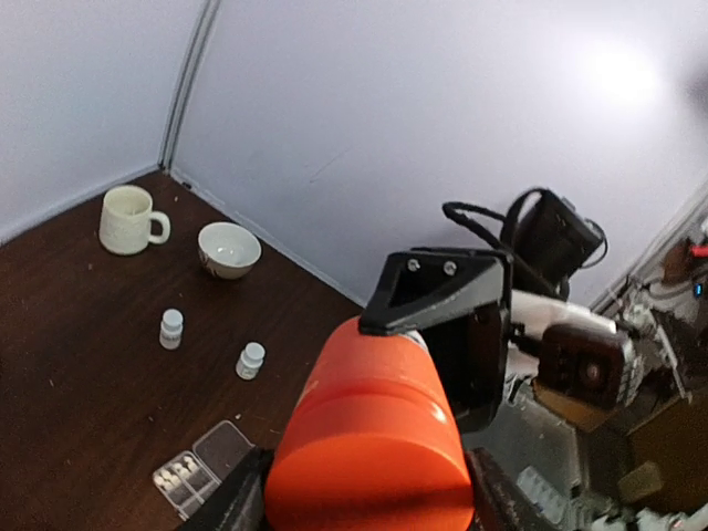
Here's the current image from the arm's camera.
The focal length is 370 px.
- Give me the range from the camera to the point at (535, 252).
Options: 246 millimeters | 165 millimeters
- 246 millimeters
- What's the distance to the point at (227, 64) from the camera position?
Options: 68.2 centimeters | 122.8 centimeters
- 68.2 centimeters
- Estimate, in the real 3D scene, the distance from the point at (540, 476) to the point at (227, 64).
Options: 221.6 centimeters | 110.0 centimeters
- 110.0 centimeters
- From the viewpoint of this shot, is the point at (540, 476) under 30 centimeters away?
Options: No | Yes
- No
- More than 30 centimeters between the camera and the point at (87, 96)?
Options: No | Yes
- Yes
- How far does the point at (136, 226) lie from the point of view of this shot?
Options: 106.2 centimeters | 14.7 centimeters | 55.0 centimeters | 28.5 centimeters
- 55.0 centimeters
